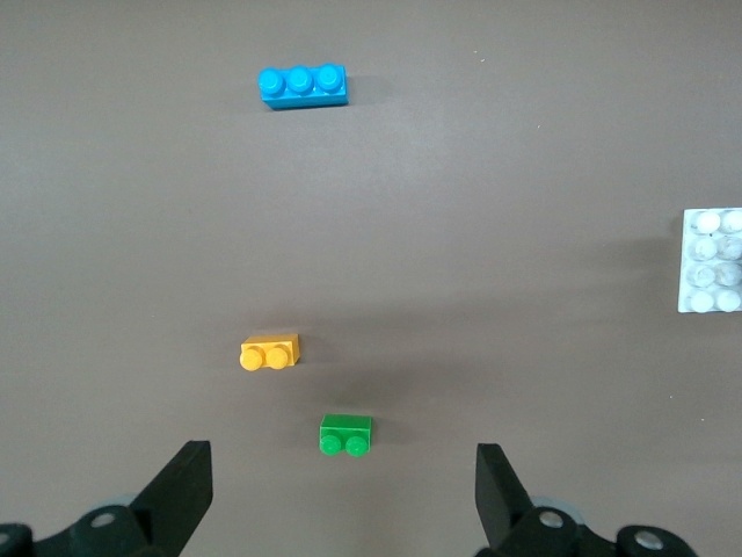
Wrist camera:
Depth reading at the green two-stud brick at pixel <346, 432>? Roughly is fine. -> 55 centimeters from the camera.
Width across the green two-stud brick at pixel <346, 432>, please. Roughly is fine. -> Looks like 6 centimeters.
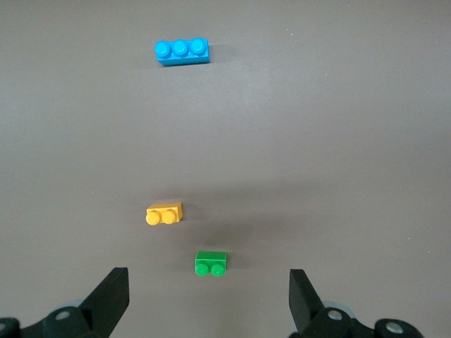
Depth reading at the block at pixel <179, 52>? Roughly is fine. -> 48 centimeters from the camera.
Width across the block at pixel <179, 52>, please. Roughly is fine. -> Looks like 5 centimeters.
